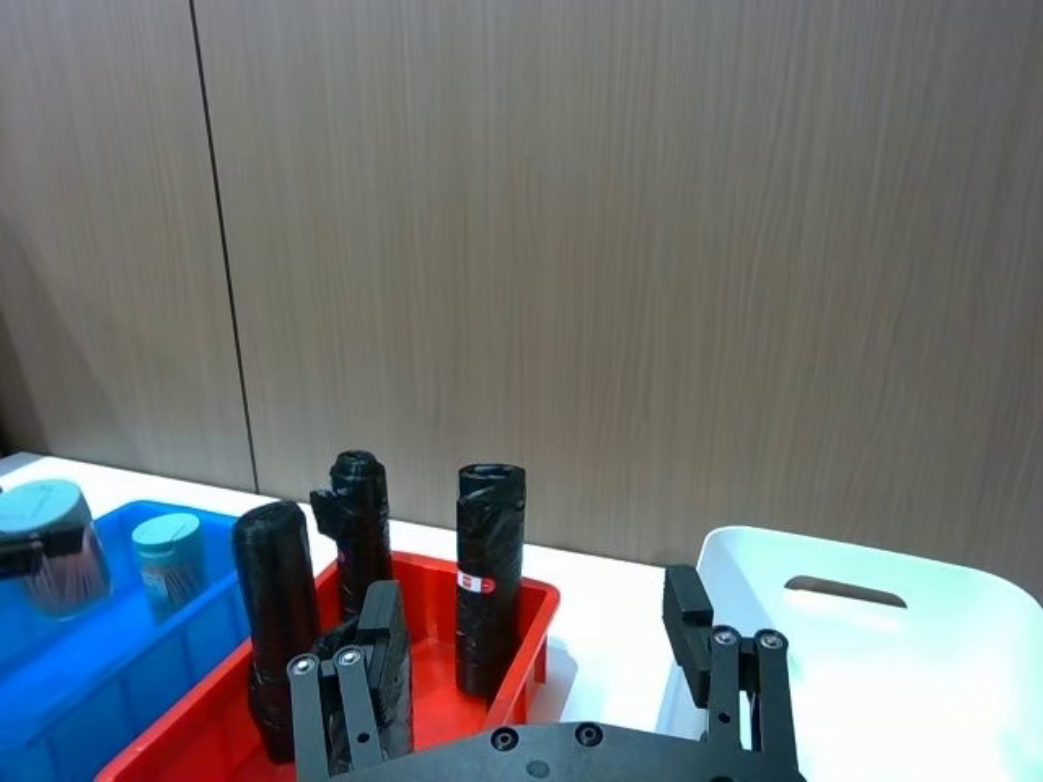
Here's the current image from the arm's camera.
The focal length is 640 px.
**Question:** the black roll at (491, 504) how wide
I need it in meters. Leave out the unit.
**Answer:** 0.041

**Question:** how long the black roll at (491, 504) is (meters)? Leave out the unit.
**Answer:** 0.163

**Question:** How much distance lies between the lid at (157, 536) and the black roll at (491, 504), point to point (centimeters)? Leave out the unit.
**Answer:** 27.9

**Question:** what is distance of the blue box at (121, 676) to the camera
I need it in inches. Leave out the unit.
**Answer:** 15.0

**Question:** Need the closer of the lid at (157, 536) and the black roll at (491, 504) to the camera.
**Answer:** black roll

